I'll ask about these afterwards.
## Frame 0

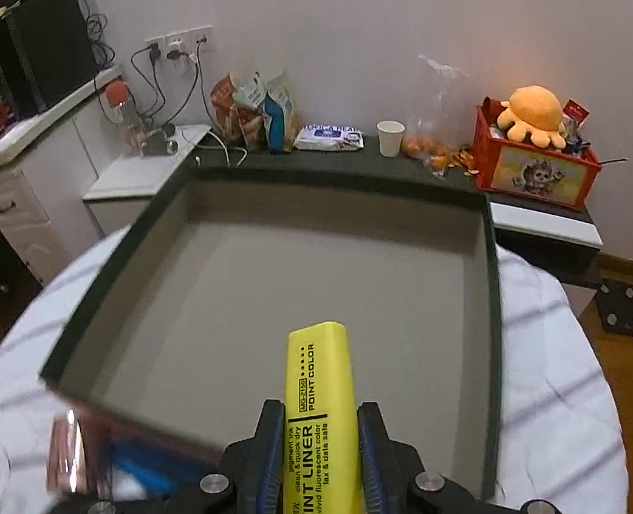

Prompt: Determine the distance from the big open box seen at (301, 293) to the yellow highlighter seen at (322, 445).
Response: 201 millimetres

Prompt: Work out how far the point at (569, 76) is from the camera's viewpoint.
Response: 802 millimetres

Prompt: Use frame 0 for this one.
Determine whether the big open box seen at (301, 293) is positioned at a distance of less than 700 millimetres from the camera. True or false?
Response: True

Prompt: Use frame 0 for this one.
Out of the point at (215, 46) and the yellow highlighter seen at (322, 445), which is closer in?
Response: The yellow highlighter seen at (322, 445)

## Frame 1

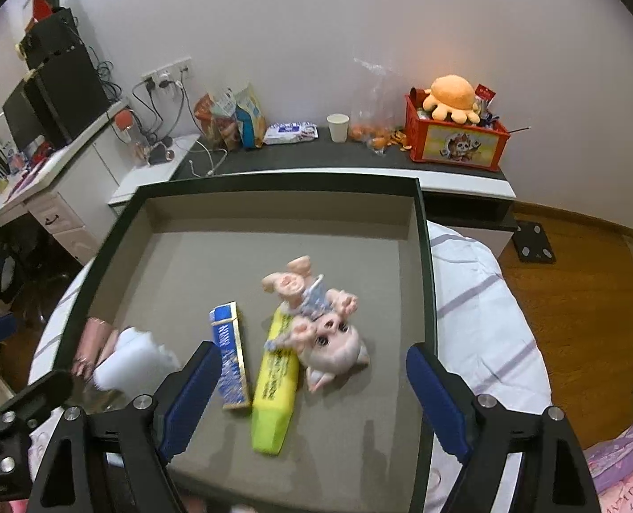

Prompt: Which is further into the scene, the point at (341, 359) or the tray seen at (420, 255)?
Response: The tray seen at (420, 255)

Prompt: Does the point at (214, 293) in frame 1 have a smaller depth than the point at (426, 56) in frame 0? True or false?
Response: True

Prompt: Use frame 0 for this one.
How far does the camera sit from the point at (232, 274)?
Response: 313 millimetres

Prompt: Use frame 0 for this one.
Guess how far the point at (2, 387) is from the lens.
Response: 245 millimetres

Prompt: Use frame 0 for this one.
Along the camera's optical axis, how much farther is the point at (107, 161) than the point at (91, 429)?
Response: 900 millimetres

